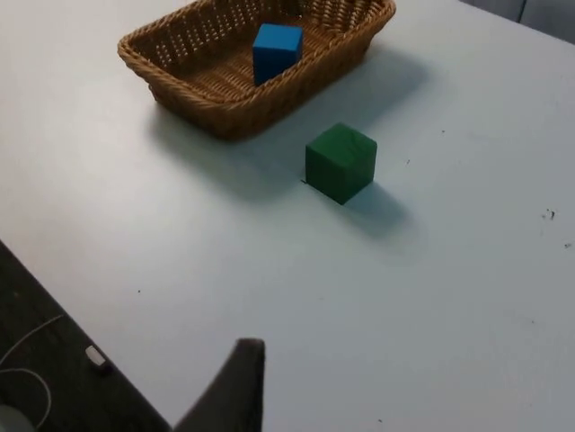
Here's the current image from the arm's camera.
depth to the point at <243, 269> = 48.5 cm
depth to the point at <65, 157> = 58.7 cm
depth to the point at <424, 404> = 40.2 cm
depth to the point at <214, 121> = 55.9 cm
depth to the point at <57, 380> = 129.5 cm
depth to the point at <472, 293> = 46.5 cm
